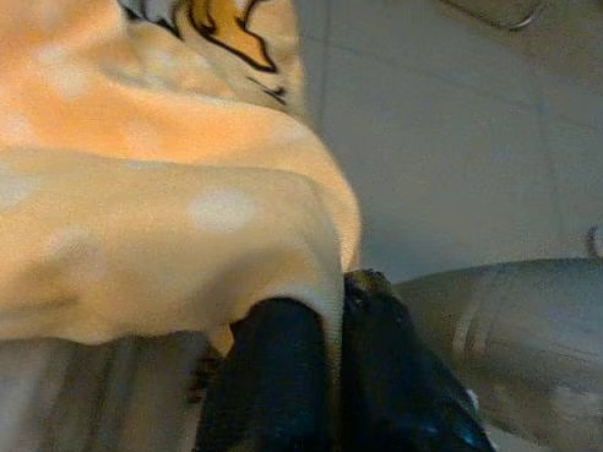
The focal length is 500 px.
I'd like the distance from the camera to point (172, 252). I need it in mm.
Approximately 75 mm
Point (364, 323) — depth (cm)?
Approximately 7.3 cm
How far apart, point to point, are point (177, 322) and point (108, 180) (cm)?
Approximately 2.9 cm
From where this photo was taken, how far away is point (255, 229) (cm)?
Approximately 7.6 cm
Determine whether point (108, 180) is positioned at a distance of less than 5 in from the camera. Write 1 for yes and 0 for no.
1
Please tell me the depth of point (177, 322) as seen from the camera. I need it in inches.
Approximately 3.0 in
